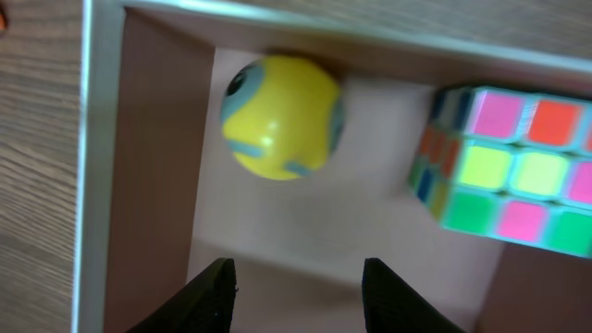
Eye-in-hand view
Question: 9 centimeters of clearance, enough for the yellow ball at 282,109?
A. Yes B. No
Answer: A.

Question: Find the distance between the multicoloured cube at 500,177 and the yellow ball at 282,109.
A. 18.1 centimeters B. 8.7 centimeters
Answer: B.

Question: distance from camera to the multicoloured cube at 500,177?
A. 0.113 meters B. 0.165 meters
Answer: A.

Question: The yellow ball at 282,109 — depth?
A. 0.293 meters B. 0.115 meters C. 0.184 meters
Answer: B.

